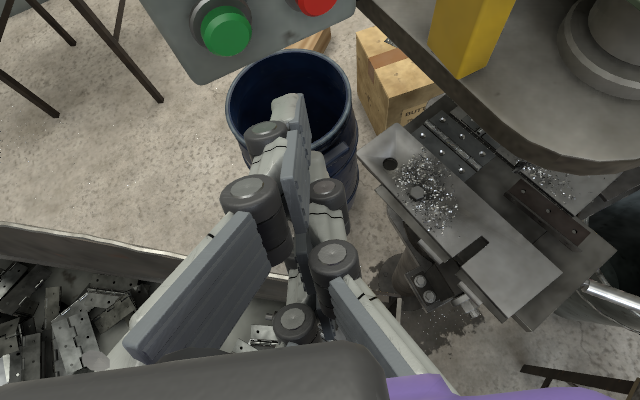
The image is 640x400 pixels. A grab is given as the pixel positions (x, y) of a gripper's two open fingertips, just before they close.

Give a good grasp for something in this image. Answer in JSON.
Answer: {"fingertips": [[398, 187], [436, 201]]}

